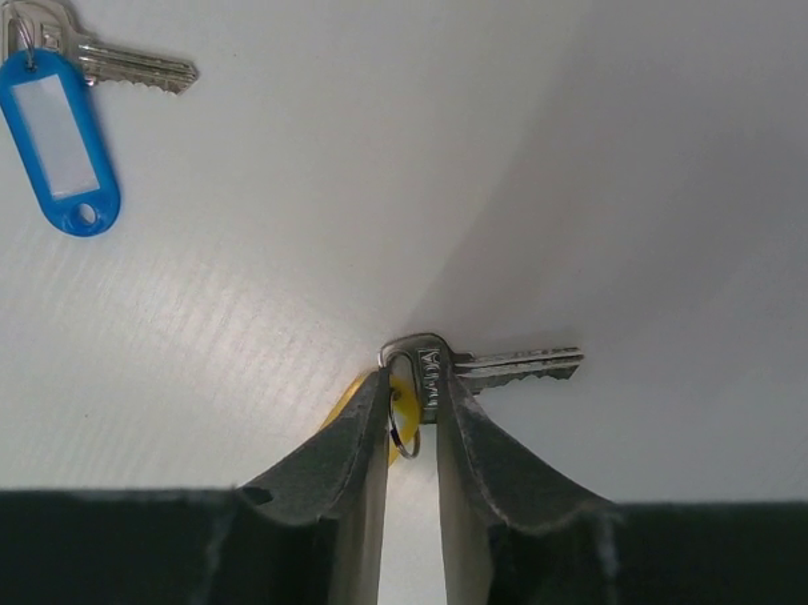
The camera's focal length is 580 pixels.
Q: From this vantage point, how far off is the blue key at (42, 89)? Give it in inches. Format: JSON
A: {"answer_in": 5.9}
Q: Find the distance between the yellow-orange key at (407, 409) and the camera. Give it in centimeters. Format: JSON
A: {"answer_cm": 15.8}
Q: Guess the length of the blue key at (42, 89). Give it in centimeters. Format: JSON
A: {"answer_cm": 4.9}
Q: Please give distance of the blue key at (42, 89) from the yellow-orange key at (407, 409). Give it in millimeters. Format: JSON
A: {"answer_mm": 128}
